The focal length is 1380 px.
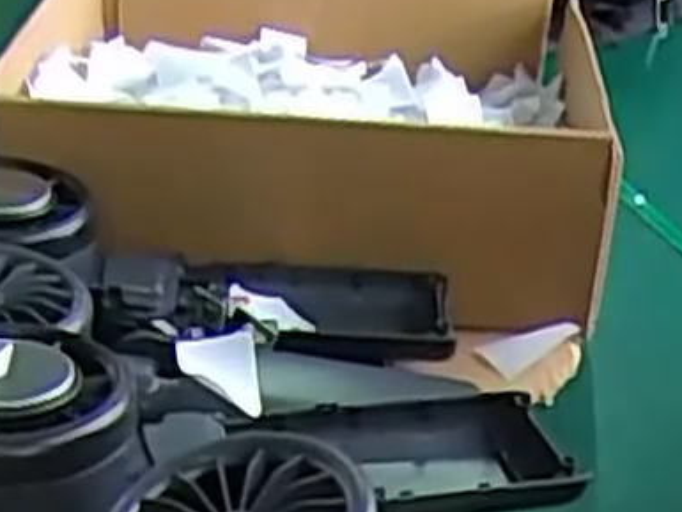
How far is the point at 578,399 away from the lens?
16.69 inches

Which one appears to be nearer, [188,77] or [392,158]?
[392,158]

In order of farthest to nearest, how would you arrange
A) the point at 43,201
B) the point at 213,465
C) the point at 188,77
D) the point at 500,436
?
the point at 188,77
the point at 43,201
the point at 500,436
the point at 213,465

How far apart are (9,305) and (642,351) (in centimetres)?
21.2

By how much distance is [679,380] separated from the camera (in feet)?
1.441

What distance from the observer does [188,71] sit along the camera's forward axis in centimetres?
48.4

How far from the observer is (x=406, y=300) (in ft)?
1.442

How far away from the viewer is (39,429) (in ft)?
0.930

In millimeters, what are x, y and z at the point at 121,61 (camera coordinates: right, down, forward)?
(-89, -79, 569)

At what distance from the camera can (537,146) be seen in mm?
432

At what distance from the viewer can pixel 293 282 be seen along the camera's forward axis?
43.3cm

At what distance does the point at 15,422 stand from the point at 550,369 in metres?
0.203

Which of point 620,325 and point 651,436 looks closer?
point 651,436

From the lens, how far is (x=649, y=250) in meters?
0.533

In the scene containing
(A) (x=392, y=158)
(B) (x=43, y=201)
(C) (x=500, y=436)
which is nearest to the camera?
(C) (x=500, y=436)

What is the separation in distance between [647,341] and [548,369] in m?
0.047

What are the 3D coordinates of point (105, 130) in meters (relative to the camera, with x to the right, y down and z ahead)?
(-0.072, -0.038, 0.427)

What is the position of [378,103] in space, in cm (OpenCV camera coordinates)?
(1.4, -5.5, 50.0)

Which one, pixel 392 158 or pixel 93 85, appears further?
pixel 93 85

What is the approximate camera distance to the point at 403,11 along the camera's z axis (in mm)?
626

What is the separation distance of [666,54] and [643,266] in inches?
12.62

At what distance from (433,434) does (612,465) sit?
0.067 meters

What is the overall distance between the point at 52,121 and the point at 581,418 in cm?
18.4
